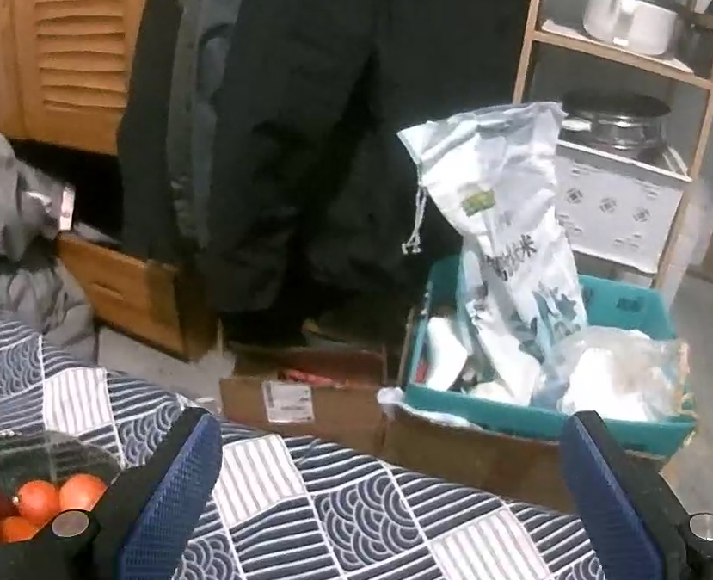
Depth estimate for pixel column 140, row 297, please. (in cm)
97.8
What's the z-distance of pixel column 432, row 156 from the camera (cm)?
54.1
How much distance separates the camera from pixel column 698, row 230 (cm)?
100.0
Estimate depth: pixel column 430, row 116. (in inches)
24.0
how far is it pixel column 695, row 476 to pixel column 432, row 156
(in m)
0.876
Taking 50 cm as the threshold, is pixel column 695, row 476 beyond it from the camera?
Yes.
